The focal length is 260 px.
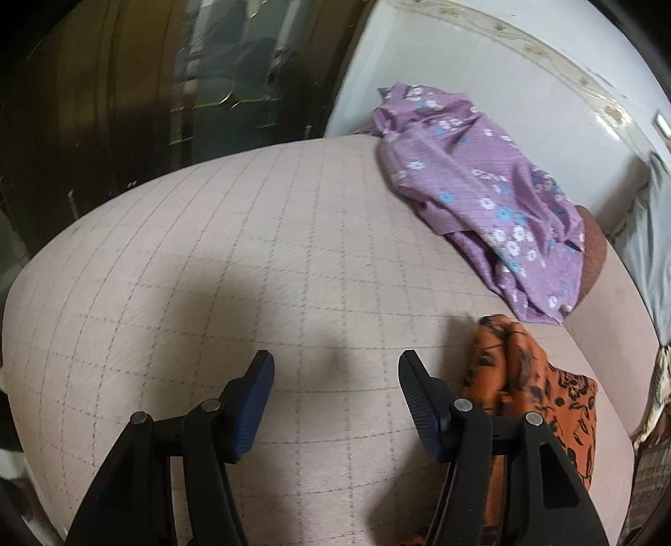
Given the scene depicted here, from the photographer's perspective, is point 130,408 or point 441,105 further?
point 441,105

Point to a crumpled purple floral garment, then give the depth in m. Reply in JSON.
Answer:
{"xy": [482, 198], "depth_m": 0.295}

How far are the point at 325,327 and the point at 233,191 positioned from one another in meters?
0.192

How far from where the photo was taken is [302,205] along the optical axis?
0.288 meters

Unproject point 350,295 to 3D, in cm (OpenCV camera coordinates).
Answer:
(1.5, 0.6, 22.9)

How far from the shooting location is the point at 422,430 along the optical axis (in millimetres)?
77

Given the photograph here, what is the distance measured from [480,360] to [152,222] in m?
0.328

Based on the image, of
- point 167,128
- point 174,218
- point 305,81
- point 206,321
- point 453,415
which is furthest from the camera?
point 305,81

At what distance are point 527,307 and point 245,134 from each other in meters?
0.808

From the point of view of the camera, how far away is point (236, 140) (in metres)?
0.622

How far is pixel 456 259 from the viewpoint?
0.330m

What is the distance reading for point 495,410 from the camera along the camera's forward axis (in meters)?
0.146

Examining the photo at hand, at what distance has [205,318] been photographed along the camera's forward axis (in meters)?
0.169

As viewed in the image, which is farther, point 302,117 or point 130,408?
point 302,117

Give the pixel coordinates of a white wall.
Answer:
[482,76]

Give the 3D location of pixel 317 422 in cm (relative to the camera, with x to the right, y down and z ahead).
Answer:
(-1.1, 8.7, 15.3)

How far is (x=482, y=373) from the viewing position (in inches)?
6.80

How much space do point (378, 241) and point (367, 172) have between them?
0.172 metres

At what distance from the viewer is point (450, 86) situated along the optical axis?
555 millimetres
